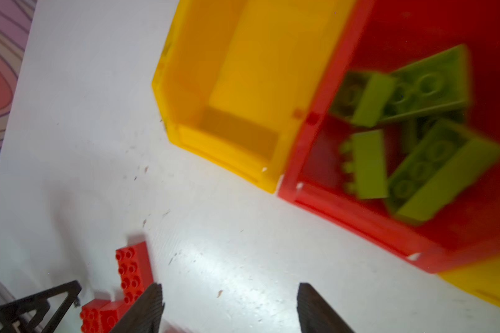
(1) Operator question: is the lime green brick at (454, 154) on the right of the gripper?
Solution: Yes
(2) How much farther forward along the tool axis is the yellow bin at (249, 46) than the fingertips?
Solution: Roughly 7.6 inches
(3) How far does the hand need to go straight ahead to be even with the lime green brick at (454, 154)?
Solution: Roughly 2.2 inches
(4) Should the end effector go left or right so it's aligned with the studs-up red brick at (134, 266)?
Solution: Left
(5) In gripper-forward terms, how far away is the studs-up red brick at (134, 266) from the tips?
Solution: Roughly 4.5 inches
(6) How much lateral travel brings the tool tip in line with the yellow bin at (249, 46)?
Solution: 1.0 inches right
